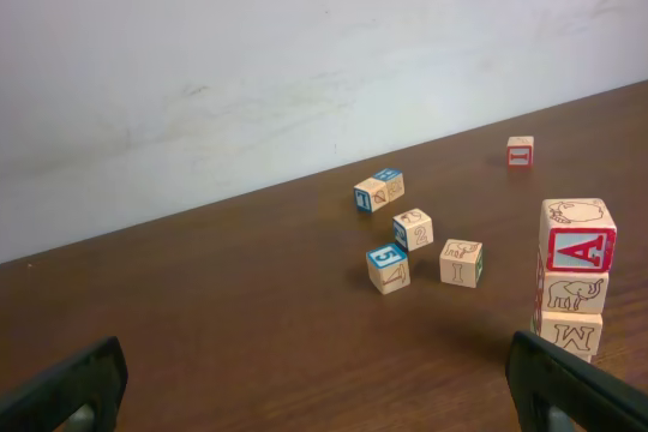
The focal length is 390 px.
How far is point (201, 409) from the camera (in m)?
0.296
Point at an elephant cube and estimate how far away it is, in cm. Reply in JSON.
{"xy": [573, 289], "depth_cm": 21.7}
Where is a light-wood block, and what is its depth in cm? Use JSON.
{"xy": [412, 222], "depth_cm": 40.3}
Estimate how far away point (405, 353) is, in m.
0.303
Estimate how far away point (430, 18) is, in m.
0.576
